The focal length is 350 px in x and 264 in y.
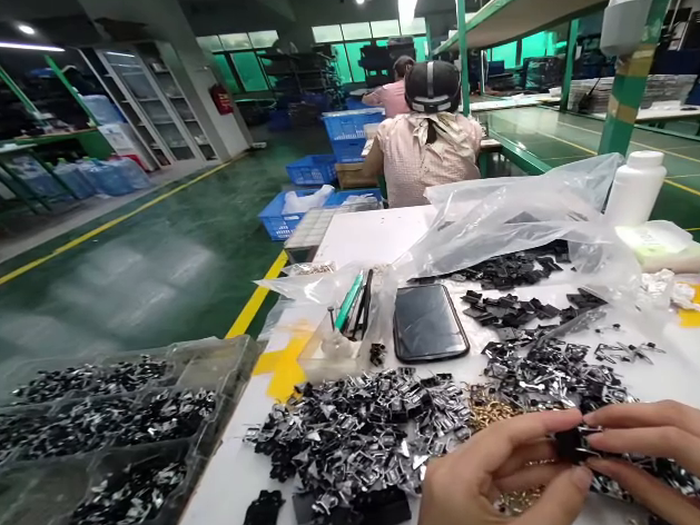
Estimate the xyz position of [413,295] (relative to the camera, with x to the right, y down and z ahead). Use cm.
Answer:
(9.9, 6.6, 52.7)

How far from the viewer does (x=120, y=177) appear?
4.349 m

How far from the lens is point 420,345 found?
484 mm

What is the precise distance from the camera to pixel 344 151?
3100 mm

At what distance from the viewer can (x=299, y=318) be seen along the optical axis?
50.5 cm

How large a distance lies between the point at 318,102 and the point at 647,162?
7.765 metres

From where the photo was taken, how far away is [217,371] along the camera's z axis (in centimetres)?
64.2

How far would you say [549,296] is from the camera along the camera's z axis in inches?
17.10

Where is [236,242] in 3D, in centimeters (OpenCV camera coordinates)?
(-73.2, -17.4, 261.4)

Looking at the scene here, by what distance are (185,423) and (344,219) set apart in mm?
567

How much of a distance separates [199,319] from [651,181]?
77.72 inches

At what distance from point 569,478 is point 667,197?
0.923 m

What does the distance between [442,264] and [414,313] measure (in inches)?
5.69

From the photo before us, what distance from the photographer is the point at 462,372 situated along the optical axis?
1.122 feet

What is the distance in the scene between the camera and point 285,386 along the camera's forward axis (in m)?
0.390

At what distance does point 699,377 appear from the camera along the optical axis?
10.73 inches

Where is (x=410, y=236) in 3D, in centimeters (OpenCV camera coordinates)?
(12.9, -7.2, 73.1)

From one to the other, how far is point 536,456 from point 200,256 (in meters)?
2.693
